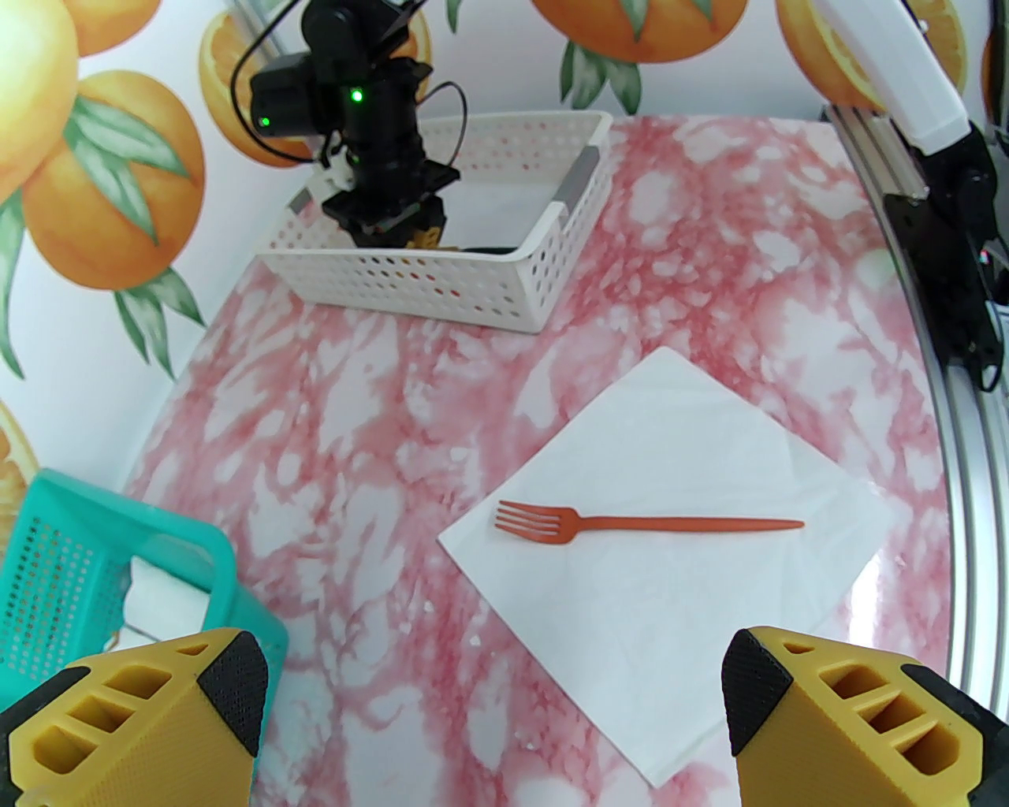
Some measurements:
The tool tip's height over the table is 19.5 centimetres.
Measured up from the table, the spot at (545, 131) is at 6.4 centimetres.
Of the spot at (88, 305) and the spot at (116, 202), the spot at (88, 305) is lower.
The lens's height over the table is 29.0 centimetres.
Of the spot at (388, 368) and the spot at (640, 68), the spot at (640, 68) is higher.
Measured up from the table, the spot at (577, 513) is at 0.0 centimetres.
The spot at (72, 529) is 4.7 centimetres above the table.
